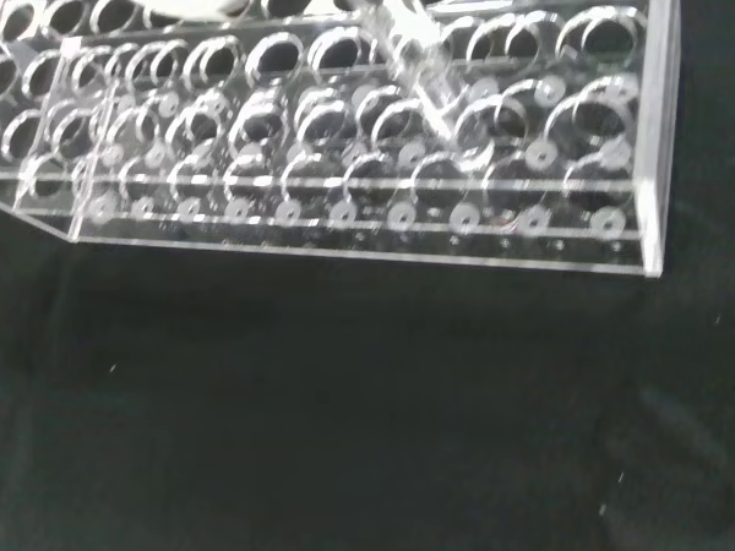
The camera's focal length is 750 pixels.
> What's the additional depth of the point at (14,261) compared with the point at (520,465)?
About 0.106 meters
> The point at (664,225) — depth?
About 0.240 meters
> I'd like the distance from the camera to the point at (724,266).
About 0.233 meters
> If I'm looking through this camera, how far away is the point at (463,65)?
About 0.240 meters
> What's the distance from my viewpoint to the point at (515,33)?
About 0.232 meters
